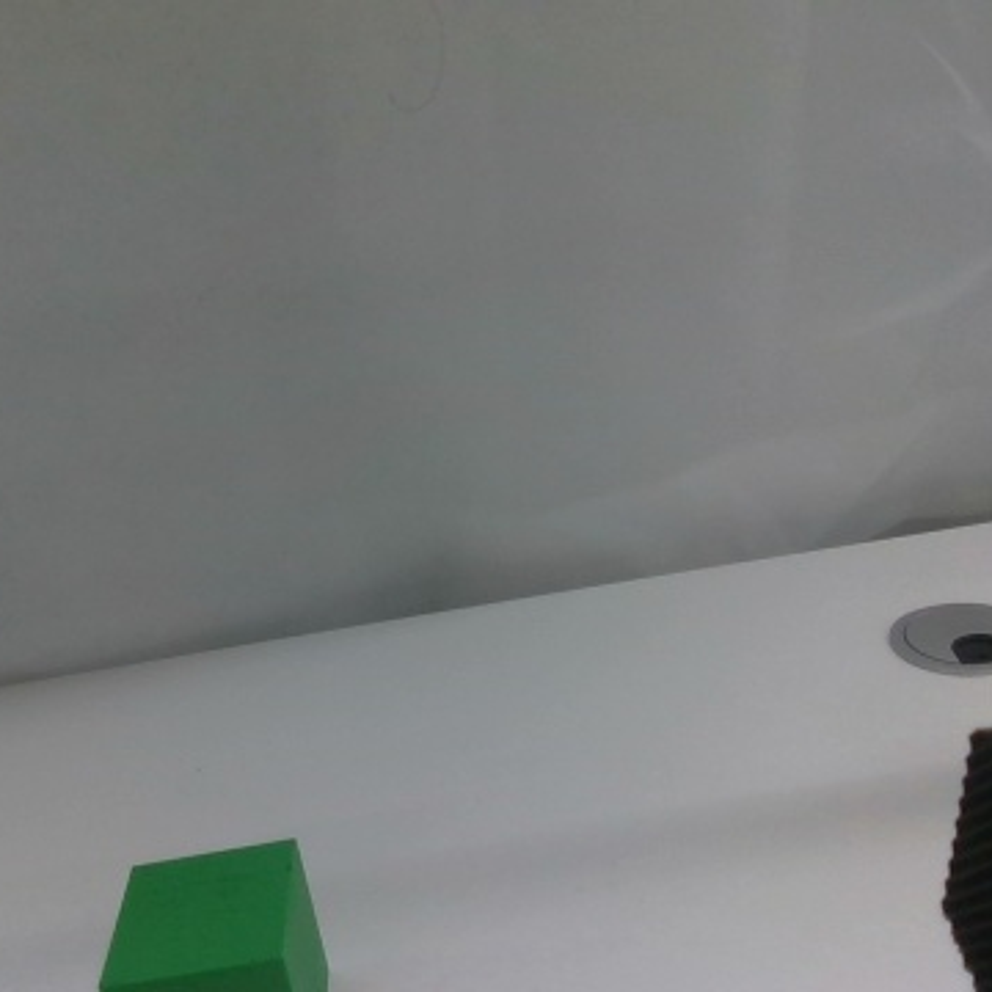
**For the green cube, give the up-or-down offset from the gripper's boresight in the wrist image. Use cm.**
down by 14.8

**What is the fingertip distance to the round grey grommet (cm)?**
44.6

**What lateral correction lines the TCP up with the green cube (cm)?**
left by 5.3

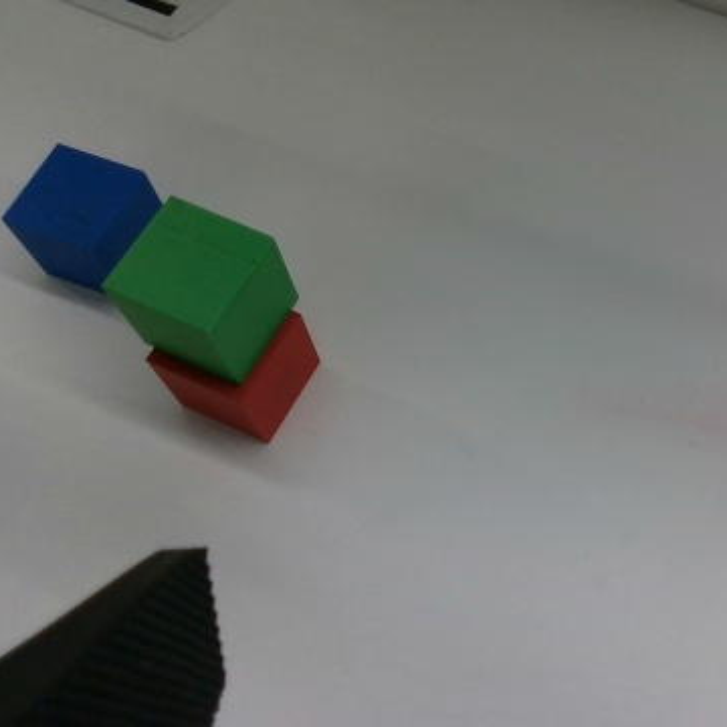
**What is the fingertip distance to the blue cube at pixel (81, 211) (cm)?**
40.8

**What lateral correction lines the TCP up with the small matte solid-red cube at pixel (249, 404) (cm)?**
left by 12.6

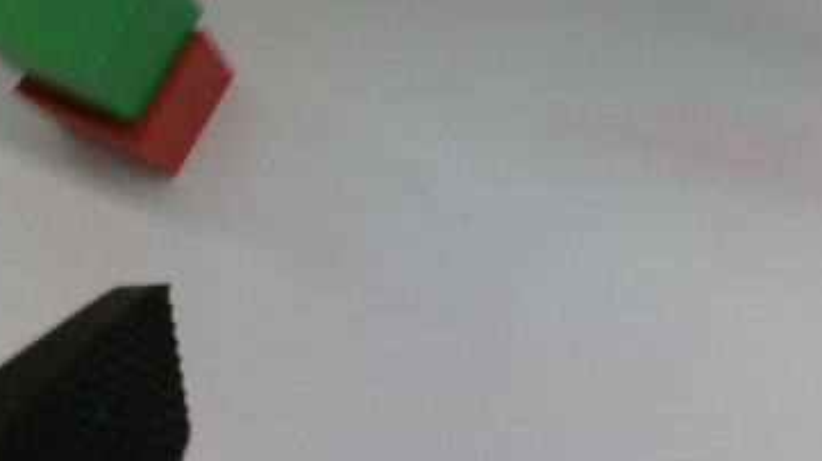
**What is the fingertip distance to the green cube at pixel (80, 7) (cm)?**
27.0

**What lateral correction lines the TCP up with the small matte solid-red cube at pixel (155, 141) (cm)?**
left by 14.0

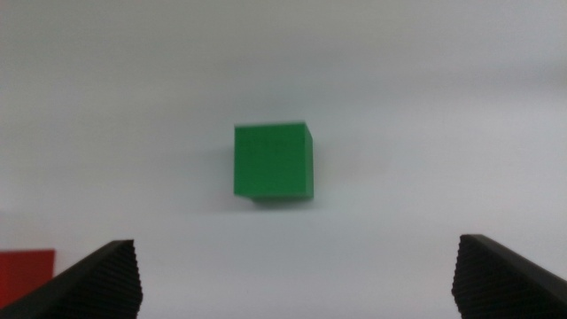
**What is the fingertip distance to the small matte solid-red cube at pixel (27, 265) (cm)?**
27.4

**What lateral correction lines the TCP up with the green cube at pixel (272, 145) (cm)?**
left by 1.3

